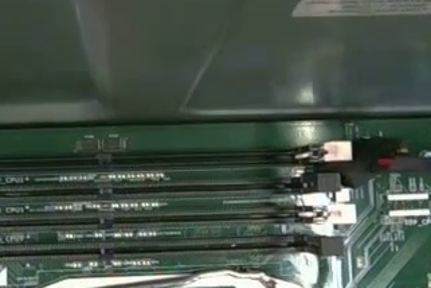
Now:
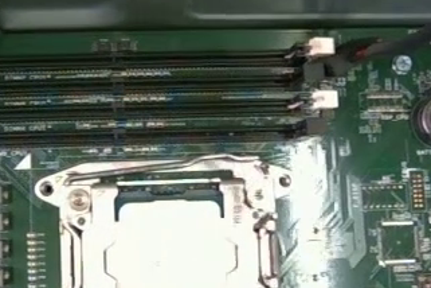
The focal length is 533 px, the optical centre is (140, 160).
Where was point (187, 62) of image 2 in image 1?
[184, 162]
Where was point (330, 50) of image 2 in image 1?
[348, 156]
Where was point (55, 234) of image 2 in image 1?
out of view
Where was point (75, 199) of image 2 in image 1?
out of view
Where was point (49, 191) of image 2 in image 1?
out of view
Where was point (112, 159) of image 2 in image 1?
[98, 274]
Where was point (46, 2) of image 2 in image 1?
[21, 102]
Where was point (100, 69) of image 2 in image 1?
[84, 172]
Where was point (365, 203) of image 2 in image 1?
out of view
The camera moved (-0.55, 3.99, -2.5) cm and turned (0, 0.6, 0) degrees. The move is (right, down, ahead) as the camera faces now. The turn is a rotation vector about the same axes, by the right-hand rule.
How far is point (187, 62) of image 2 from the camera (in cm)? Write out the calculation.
In image 1: (184, 162)
Lens distortion: small
Corrected for the turn = (184, 162) rotated by (0, -0.6, 0) degrees = (178, 162)
Disparity in y = 162 − 62 = 100 px
Pixels from centre = 162 − 160 = 2 px
Depth = (focal length × move down − pixels from centre × move ahead) / disparity = (533 × 3.99 − 2 × (-2.5)) / 100 = (2126.67 − (-5)) / 100 = 2131.67 / 100 = 21.3 cm
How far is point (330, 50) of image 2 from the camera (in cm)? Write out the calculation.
In image 1: (348, 156)
Lens distortion: small
Corrected for the turn = (348, 156) rotated by (0, -0.6, 0) degrees = (342, 156)
Disparity in y = 156 − 50 = 106 px
Pixels from centre = 156 − 160 = -4 px
Depth = (focal length × move down − pixels from centre × move ahead) / disparity = (533 × 3.99 − (-4) × (-2.5)) / 106 = (2126.67 − 10) / 106 = 2116.67 / 106 = 20.0 cm
